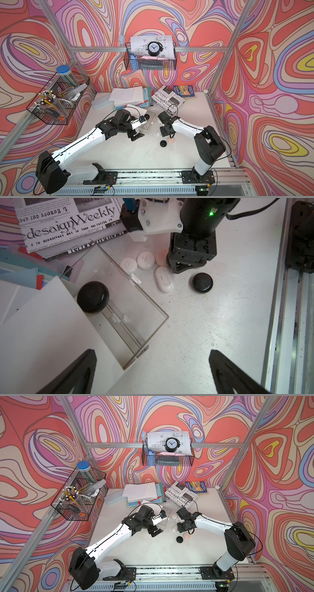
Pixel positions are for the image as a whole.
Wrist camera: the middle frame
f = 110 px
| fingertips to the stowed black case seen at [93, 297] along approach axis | 8.7 centimeters. |
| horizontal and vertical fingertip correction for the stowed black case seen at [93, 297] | Left by 9.9 centimeters / up by 0.7 centimeters. |
